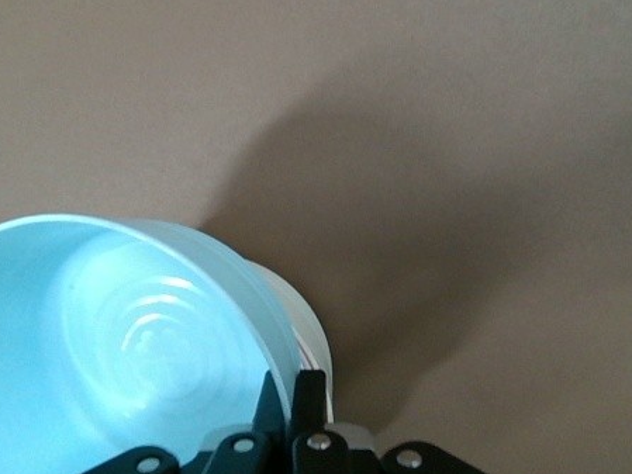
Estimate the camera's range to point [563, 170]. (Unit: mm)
196 mm.
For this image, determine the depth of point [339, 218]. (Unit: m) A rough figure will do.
0.22 m.
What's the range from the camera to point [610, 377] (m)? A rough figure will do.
0.21 m.
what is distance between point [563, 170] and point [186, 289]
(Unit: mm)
141 mm.
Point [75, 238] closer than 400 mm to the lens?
Yes.
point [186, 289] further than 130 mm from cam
Yes.
